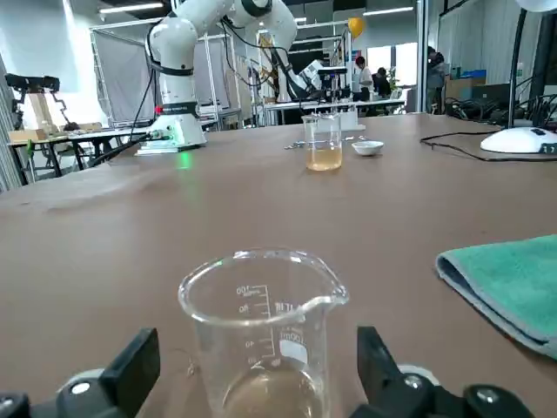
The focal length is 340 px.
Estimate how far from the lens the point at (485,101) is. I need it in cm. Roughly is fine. 132 centimeters
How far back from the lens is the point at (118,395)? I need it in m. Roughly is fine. 0.10 meters
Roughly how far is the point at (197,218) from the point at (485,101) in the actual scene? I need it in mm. 1351 millimeters
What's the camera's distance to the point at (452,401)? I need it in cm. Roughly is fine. 9 centimeters
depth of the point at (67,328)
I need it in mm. 232 millimeters
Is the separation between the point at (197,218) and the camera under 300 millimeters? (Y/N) N
